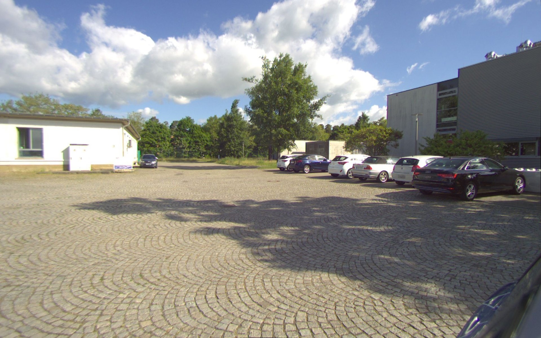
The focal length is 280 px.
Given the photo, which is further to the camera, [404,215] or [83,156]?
[83,156]

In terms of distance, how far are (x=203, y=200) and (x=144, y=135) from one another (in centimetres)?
6582

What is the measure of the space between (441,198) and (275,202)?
18.9 feet

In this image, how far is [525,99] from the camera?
20.1 meters

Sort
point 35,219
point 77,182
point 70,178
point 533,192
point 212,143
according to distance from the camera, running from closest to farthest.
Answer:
1. point 35,219
2. point 533,192
3. point 77,182
4. point 70,178
5. point 212,143

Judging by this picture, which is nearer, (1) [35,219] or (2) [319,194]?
(1) [35,219]

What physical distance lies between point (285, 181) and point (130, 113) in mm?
64430

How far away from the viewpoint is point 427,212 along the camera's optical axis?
758 cm

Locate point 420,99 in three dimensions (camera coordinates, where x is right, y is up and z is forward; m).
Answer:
(15.40, 6.45, 28.01)

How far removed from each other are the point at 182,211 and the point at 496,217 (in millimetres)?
8252

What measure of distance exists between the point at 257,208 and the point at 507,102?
75.4 feet

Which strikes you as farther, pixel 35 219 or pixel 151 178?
pixel 151 178

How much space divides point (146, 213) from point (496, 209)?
978 centimetres

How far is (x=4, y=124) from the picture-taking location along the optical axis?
2043 cm

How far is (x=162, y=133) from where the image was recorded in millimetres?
71881

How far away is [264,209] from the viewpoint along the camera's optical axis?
8.68 meters

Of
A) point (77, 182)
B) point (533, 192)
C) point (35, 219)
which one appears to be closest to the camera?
point (35, 219)

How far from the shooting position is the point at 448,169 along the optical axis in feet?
30.8

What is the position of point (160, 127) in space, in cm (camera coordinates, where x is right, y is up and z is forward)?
(-2749, 960, 7216)

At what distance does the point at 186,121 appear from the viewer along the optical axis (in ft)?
243

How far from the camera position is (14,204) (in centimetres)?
848

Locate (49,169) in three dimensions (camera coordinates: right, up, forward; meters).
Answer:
(-16.73, -0.25, 21.53)

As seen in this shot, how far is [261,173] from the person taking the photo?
2230 centimetres
